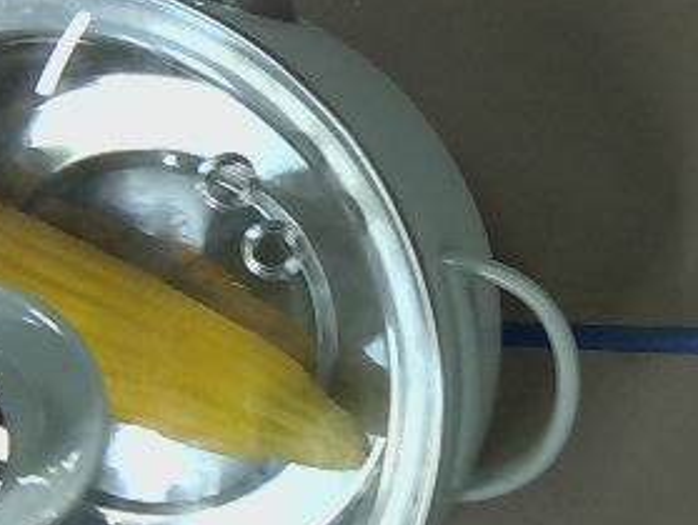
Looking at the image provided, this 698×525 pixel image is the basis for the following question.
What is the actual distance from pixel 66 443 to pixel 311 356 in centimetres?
8.2

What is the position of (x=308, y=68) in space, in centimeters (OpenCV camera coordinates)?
(-1.1, -5.6, 33.7)

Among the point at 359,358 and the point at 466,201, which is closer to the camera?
the point at 359,358

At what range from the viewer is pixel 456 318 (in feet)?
1.119

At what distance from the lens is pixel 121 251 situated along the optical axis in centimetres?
37.7

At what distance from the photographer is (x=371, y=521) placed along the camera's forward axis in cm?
33.0

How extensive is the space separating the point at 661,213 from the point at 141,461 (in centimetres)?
20.6

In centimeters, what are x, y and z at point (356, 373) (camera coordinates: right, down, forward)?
(0.2, 3.3, 34.6)

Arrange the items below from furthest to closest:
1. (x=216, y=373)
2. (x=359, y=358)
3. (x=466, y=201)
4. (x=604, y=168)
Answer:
(x=604, y=168)
(x=466, y=201)
(x=216, y=373)
(x=359, y=358)

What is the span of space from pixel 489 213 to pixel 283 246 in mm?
113

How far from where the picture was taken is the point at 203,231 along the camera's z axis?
14.55 inches

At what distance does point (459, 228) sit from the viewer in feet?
1.203

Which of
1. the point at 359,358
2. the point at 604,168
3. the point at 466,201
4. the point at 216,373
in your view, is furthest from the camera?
the point at 604,168

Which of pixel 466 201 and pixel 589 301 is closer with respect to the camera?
pixel 466 201

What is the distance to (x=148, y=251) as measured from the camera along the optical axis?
37.5 centimetres

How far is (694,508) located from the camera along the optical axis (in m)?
0.438

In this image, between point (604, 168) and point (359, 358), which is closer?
point (359, 358)

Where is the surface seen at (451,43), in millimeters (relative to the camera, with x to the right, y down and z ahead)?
(39, -84, 439)

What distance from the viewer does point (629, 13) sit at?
422mm

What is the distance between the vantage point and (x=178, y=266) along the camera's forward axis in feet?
1.222

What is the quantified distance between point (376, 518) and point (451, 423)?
3.4cm

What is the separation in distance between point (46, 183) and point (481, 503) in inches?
8.06

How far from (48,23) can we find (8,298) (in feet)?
0.265
